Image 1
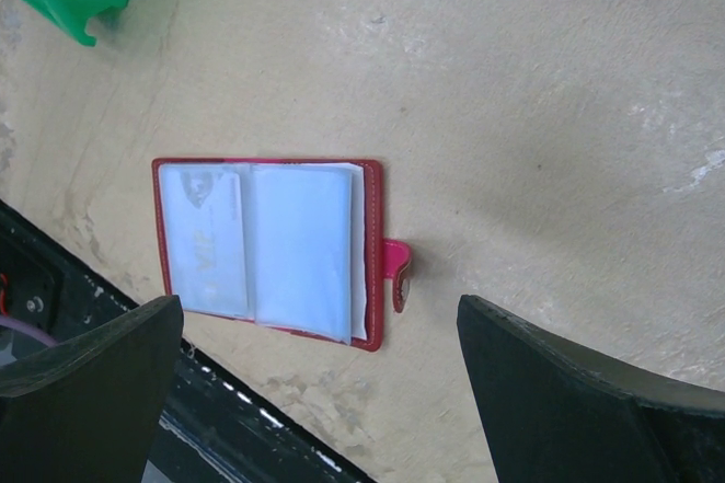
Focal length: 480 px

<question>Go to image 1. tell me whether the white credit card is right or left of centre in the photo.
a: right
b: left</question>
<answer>b</answer>
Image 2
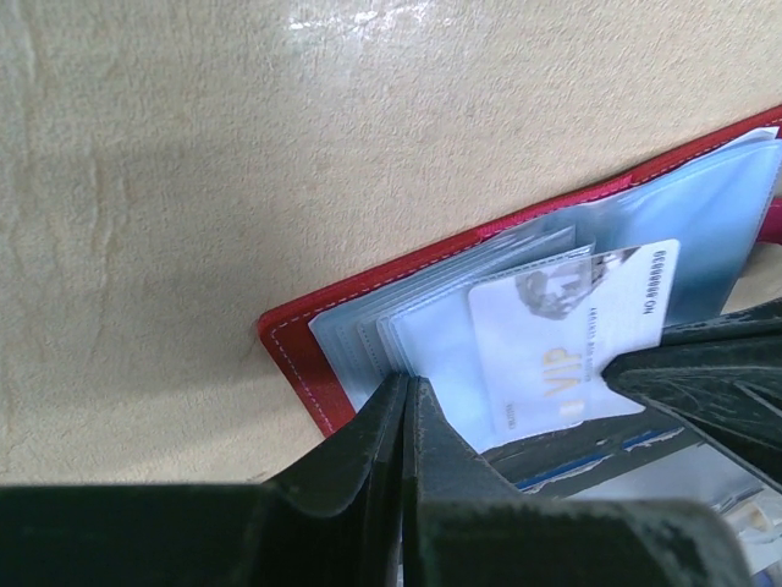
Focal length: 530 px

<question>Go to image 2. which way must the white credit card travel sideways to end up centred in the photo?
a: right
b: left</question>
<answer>b</answer>
